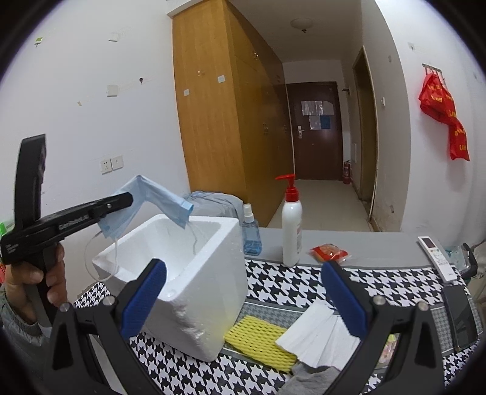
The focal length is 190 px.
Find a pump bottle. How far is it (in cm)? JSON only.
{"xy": [291, 230], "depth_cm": 36.2}
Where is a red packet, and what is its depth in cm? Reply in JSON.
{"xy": [328, 252], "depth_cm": 38.2}
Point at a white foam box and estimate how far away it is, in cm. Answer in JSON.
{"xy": [194, 273], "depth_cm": 17.6}
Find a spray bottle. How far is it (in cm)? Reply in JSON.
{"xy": [251, 234], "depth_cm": 44.5}
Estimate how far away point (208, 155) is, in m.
1.55
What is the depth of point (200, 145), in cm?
154.6
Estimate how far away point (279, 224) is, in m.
2.15
